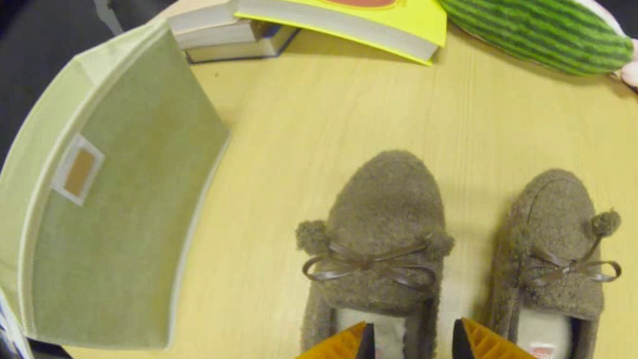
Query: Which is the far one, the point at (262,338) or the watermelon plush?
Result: That would be the watermelon plush.
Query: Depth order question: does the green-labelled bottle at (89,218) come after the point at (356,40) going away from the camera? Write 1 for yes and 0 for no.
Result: I don't see the green-labelled bottle anywhere in the frame.
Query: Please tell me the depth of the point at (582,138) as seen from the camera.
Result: Close to 26 cm.
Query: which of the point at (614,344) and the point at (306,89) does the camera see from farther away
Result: The point at (306,89) is farther.
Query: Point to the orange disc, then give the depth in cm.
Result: I can't answer that: there isn't an orange disc in the photo.
